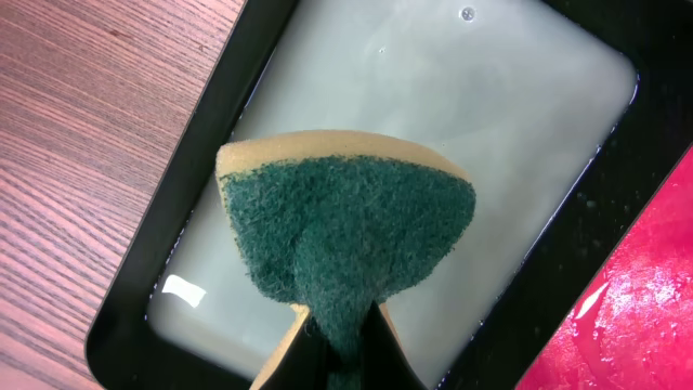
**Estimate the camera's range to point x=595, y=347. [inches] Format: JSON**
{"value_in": 8.1}

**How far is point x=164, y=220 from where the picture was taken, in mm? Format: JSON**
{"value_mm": 165}

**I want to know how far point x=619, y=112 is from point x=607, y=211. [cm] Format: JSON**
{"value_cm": 5.7}

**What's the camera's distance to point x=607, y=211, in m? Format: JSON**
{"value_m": 0.163}

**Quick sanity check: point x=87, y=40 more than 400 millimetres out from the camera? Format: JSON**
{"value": false}

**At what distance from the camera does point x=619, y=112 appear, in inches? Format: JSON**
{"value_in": 7.1}

